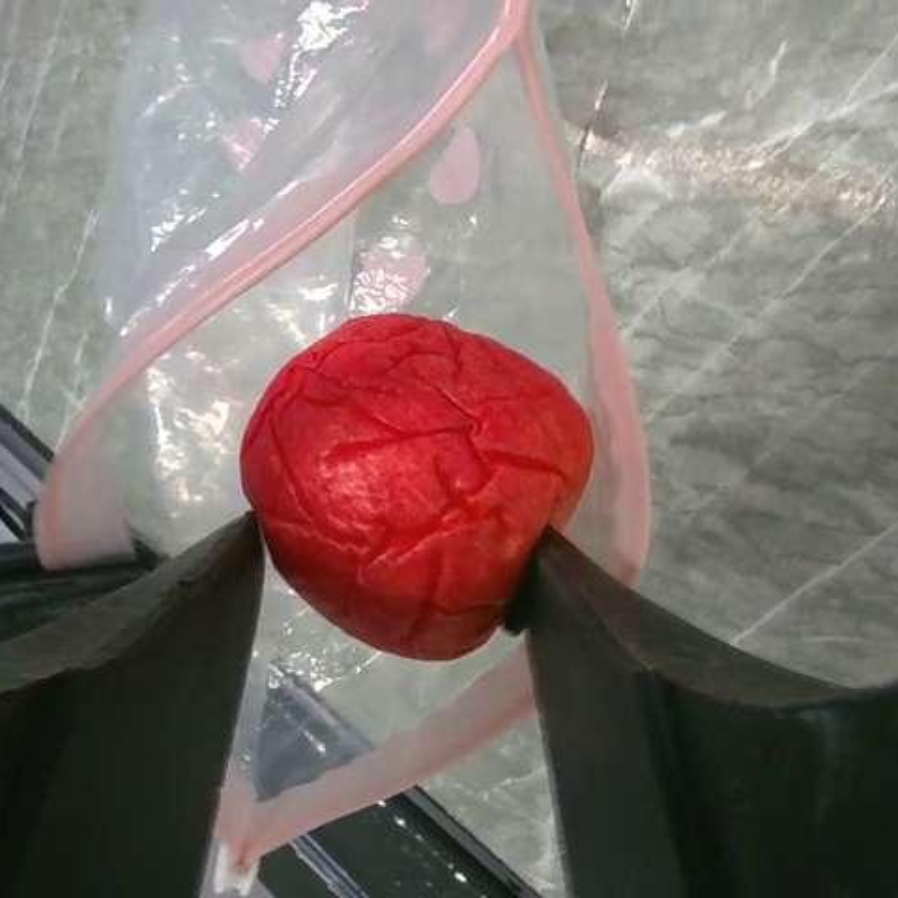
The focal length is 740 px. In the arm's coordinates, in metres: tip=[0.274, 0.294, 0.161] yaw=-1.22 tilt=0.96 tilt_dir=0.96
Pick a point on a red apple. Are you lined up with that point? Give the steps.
Red apple: pixel (416, 483)
Going straight down, the gripper lands at: (388, 536)
Offset right in the picture ≈ 0.021 m
Offset up in the picture ≈ 0.016 m
Picture right, in the arm's axes = (cos(yaw), sin(yaw)) = (cos(-1.22), sin(-1.22)) = (0.344, -0.939)
Picture up, in the arm's axes = (-sin(yaw), cos(yaw)) = (0.939, 0.344)
Move = offset right · picture right + offset up · picture up = 0.021 · (0.344, -0.939) + 0.016 · (0.939, 0.344) = (0.022, -0.014) m
New position = tip + move = (0.274, 0.294) + (0.022, -0.014) = (0.296, 0.280) m
Length of the move = √(0.022² + (-0.014)²) = 0.026 m
Lined up (within 0.02 m)? 0.026 ≥ 0.02, so no
